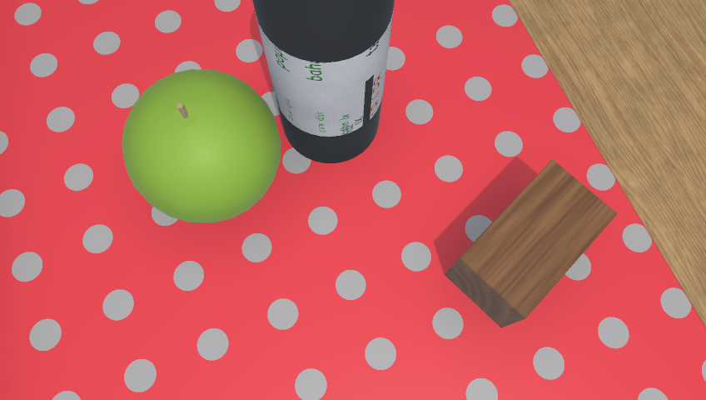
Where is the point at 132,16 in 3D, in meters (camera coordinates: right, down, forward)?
(-0.144, -0.120, 0.382)

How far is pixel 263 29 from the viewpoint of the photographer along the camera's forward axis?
0.799 feet

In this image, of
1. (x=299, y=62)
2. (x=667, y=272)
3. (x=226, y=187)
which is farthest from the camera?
(x=667, y=272)

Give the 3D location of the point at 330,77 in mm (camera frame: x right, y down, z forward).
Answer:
(-10, -53, 255)

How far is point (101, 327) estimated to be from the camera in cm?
32.1

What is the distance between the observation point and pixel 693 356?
1.052 feet

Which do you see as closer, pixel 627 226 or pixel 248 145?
pixel 248 145

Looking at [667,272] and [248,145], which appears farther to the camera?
[667,272]

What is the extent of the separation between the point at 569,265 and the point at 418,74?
15.4 centimetres

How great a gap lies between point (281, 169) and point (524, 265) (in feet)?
0.496

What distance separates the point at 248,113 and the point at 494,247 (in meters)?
0.139

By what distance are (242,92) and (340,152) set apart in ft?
0.231

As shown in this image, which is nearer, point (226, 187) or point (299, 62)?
point (299, 62)

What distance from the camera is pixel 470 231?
341 millimetres

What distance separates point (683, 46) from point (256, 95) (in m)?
1.426

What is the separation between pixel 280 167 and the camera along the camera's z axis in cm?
35.1

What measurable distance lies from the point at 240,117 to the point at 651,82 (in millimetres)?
1350

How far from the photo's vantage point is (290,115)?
30.7 cm

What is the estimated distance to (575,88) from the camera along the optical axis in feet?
4.490

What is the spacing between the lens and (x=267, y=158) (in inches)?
11.71

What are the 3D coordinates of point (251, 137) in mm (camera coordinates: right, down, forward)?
(-50, -31, 287)

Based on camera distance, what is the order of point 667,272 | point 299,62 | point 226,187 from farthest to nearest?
point 667,272, point 226,187, point 299,62

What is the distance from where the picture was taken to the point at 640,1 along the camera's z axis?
1.445 meters
